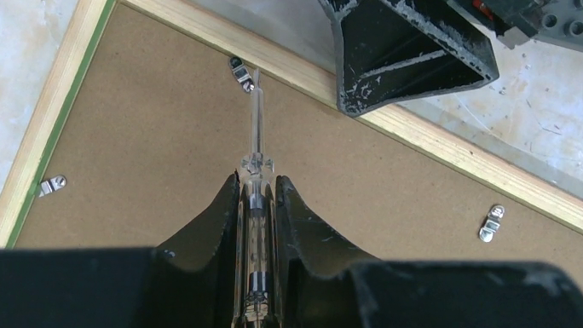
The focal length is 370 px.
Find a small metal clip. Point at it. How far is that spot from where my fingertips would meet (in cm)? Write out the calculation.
Where the fingertips would meet: pixel (260, 185), depth ~ 14.9 cm
Small metal clip: pixel (491, 225), depth ~ 22.2 cm
Ahead = object depth - fingertip depth = 22.2 - 14.9 = 7.3 cm
Right of the fingertips ~ 14.1 cm
Down from the fingertips ~ 3.4 cm
Distance = sqrt(ahead**2 + right**2 + down**2) = sqrt(7.3**2 + 14.1**2 + 3.4**2) = 16.2 cm
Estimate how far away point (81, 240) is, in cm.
23.3
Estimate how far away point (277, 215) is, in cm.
10.6
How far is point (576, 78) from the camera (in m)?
0.22
